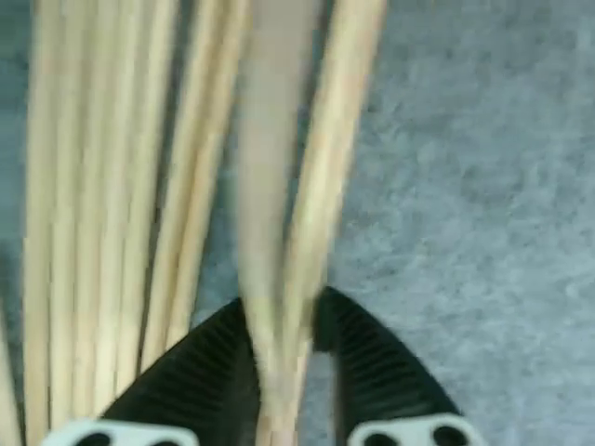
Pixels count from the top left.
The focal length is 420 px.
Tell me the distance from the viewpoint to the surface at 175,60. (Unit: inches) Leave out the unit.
4.1
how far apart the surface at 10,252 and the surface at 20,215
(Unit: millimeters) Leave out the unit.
12
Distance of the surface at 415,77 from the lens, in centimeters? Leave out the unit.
10.9
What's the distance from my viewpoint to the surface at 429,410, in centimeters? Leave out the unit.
8.2
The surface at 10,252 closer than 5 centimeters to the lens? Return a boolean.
false
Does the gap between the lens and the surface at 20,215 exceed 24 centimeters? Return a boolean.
false
